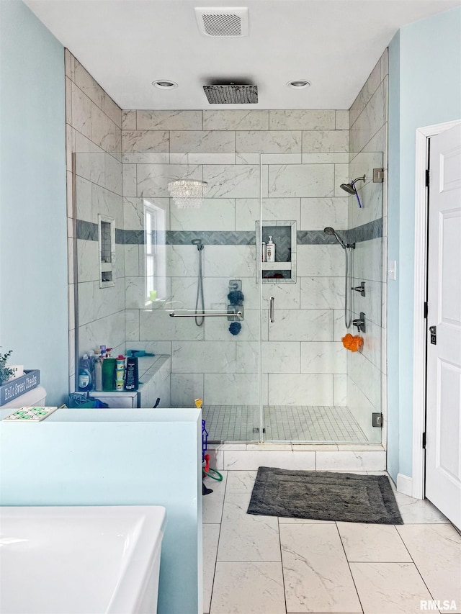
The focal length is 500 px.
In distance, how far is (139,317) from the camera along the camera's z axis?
3.41m

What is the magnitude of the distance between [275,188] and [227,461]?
1.96 meters

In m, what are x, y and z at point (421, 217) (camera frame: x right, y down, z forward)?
(1.06, -0.50, 2.78)

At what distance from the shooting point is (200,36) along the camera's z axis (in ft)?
9.60

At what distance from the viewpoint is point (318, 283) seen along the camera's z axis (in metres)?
3.90

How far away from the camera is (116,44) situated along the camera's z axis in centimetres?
302

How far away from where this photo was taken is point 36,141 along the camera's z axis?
8.88 ft

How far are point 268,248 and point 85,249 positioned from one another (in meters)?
1.25

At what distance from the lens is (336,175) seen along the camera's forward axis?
4.13 metres

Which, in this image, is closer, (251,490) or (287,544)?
(287,544)

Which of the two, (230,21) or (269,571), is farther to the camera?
(230,21)

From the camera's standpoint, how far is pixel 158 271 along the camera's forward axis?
3.36 meters

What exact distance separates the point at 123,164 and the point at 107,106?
0.79 meters

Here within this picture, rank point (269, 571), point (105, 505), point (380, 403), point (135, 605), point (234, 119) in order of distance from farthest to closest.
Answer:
point (234, 119) → point (380, 403) → point (269, 571) → point (105, 505) → point (135, 605)

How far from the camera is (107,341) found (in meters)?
3.43

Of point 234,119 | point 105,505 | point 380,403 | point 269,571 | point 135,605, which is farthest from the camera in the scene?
point 234,119

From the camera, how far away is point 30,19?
263 cm

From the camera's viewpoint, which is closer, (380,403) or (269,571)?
(269,571)

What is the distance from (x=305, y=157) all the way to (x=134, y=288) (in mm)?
1900

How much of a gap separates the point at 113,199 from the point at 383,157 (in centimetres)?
180

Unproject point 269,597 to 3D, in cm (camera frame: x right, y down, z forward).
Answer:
(16, 116, 200)

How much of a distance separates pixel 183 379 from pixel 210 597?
1648 millimetres

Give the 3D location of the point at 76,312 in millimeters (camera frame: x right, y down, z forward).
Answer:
(-1009, 33, 3281)
